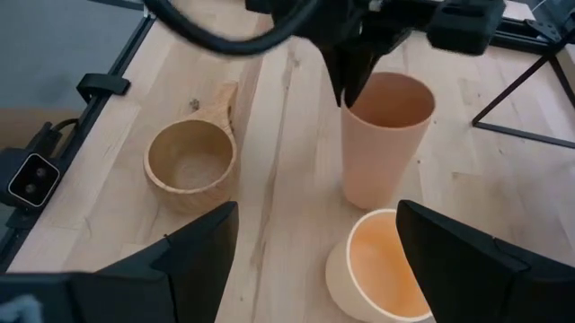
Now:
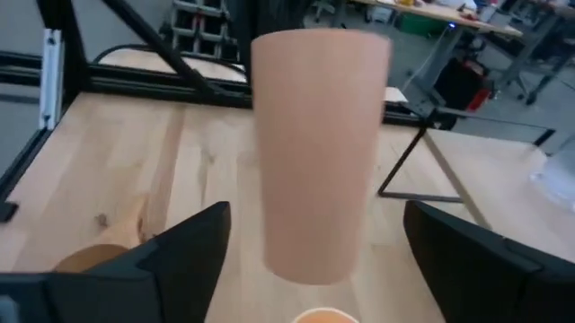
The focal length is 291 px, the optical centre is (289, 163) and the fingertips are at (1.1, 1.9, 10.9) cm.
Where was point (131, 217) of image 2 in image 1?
[222, 102]
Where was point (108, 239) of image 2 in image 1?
[202, 116]
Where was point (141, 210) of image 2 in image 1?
[231, 98]
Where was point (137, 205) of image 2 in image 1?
[227, 92]
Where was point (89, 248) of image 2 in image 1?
[186, 121]
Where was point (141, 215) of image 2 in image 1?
[230, 103]
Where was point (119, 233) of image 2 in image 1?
[211, 113]
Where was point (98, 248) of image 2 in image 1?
[193, 123]
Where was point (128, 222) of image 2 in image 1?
[219, 105]
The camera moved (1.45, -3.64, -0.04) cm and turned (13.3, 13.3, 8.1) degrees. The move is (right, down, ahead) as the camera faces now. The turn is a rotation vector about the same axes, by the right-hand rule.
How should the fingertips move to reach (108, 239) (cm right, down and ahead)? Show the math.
In image 1: (202, 116)
Lens distortion: small
With the camera's turn undone = (202, 116) rotated by (-13.3, -13.3, -8.1) degrees = (121, 202)
Disparity in y = 202 - 239 = -37 px
Pixels from centre = 202 - 163 = 39 px
Depth = (focal length * move down - pixels from centre * move ahead) / disparity = (291 * (-3.64) - 39 * (-0.04)) / (-37) = (-1059.24 - (-1.56)) / (-37) = -1057.68 / (-37) = 28.6 cm
Right of the camera: about -18.0 cm
Down from the camera: about 7.5 cm
Offset = (right, down, depth) - fingertips = (-18.0, 7.5, 28.6) - (1.1, 1.9, 10.9) = (-19.1, 5.6, 17.7) cm
Between the fingers? no
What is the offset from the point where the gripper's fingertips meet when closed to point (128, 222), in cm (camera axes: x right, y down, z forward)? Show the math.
In image 1: (219, 105)
Lens distortion: small
With the camera's turn undone = (219, 105) rotated by (-13.3, -13.3, -8.1) degrees = (140, 187)
Disparity in y = 187 - 222 = -35 px
Pixels from centre = 187 - 163 = 24 px
Depth = (focal length * move down - pixels from centre * move ahead) / disparity = (291 * (-3.64) - 24 * (-0.04)) / (-35) = (-1059.24 - (-0.96)) / (-35) = -1058.28 / (-35) = 30.2 cm
Right of the camera = (x - centre x) * depth / focal length = (128 - 289) * 30.2 / 291 = -16.7 cm
Down from the camera = (y - centre y) * depth / focal length = (222 - 163) * 30.2 / 291 = 6.1 cm
Offset = (right, down, depth) - fingertips = (-16.7, 6.1, 30.2) - (1.1, 1.9, 10.9) = (-17.8, 4.2, 19.3) cm
Between the fingers? no
